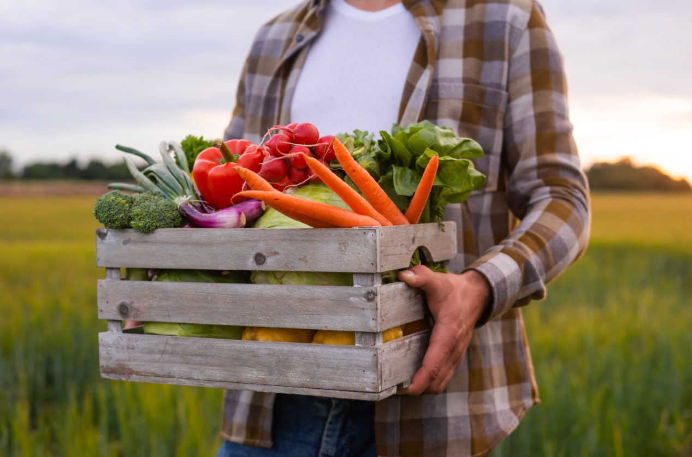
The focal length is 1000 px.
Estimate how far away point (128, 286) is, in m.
1.486
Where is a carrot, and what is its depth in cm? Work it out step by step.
Location: (312, 209)
Edges: (237, 193), (380, 226)
Apparent size = √((380 - 237)² + (226 - 193)²) = 147 px
Real size ≈ 19.6 cm
Depth = focal length · real size / apparent size = 1000 · 19.6 / 147 = 133.3 cm
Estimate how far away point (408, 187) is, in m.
1.432
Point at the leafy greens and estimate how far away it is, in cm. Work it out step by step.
Location: (414, 159)
Edges: (339, 138), (484, 181)
Apparent size = √((484 - 339)² + (181 - 138)²) = 151 px
Real size ≈ 21.9 cm
Depth = focal length · real size / apparent size = 1000 · 21.9 / 151 = 145.0 cm
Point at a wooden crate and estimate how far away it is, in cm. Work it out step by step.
Location: (267, 308)
Edges: (99, 310), (423, 305)
Apparent size = √((423 - 99)² + (310 - 305)²) = 324 px
Real size ≈ 44.9 cm
Depth = focal length · real size / apparent size = 1000 · 44.9 / 324 = 138.6 cm
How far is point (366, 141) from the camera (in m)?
1.490
